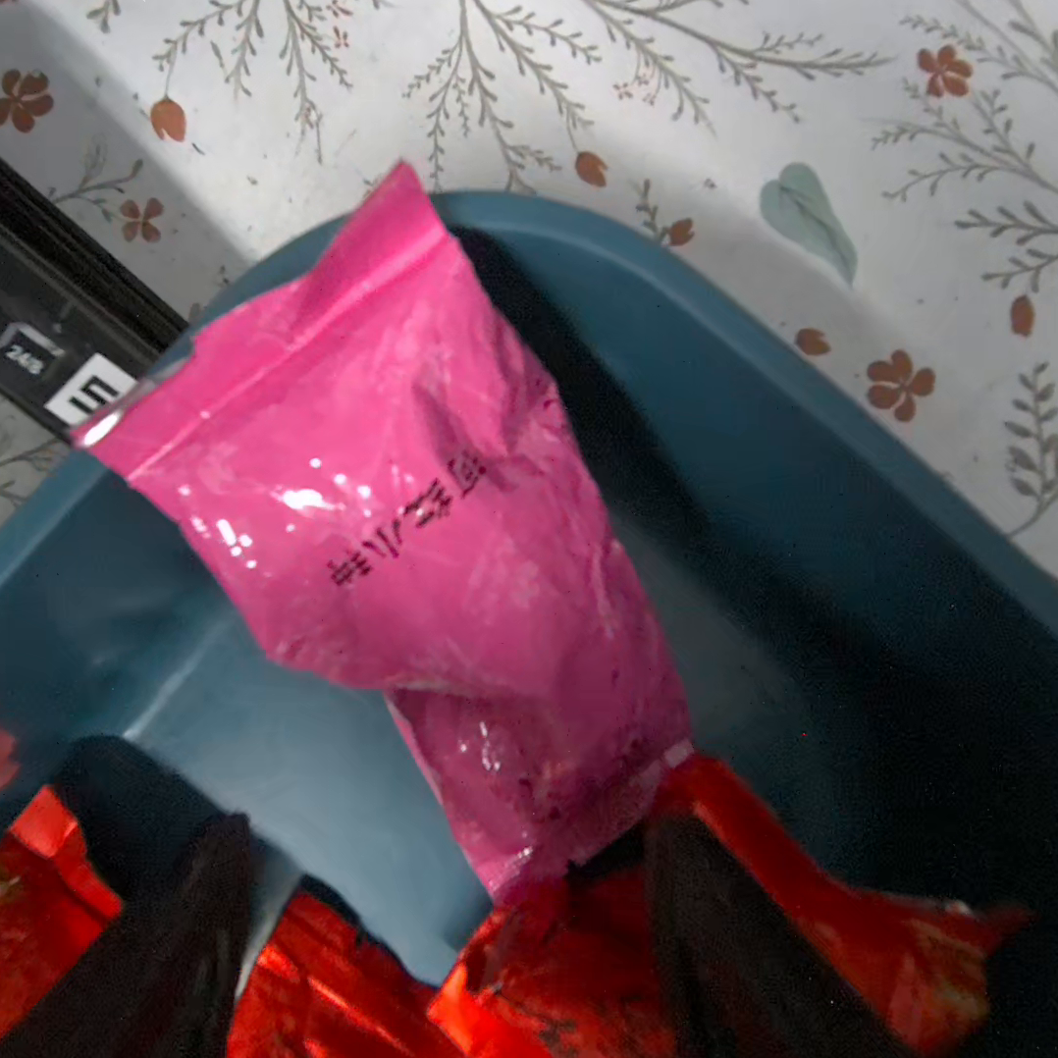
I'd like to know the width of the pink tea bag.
4.9 cm
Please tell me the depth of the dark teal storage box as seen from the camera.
14.4 cm
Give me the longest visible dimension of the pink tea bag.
9.5 cm
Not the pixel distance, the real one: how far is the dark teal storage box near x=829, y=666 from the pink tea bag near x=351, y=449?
11.9 cm
